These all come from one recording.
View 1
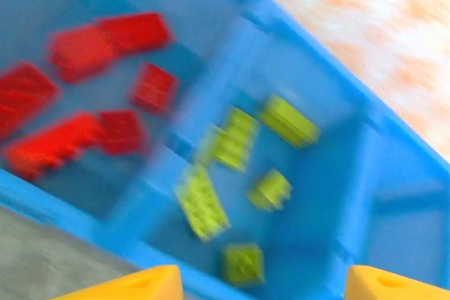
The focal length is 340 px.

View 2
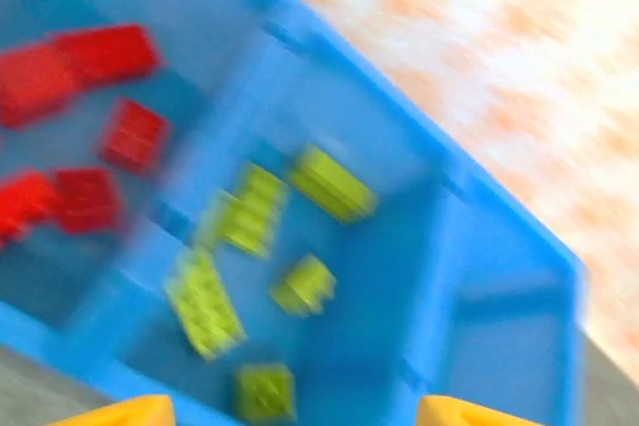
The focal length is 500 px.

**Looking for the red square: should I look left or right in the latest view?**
left

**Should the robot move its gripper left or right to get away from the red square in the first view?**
right

